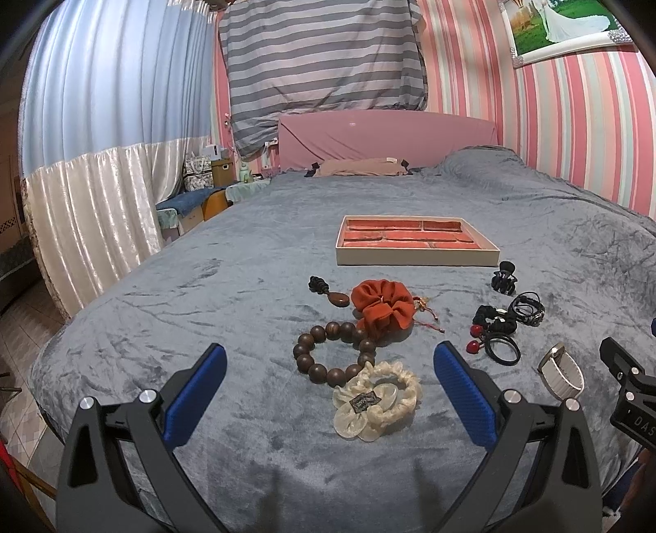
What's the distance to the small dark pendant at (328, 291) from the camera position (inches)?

approximately 15.5 inches

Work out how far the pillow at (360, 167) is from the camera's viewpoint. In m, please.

approximately 1.821 metres

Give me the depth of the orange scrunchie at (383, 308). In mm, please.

approximately 277 millimetres

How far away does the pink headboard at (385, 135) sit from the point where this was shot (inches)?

approximately 73.8 inches

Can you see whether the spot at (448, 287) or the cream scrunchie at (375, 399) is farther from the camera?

the spot at (448, 287)

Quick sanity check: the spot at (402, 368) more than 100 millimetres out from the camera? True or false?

true

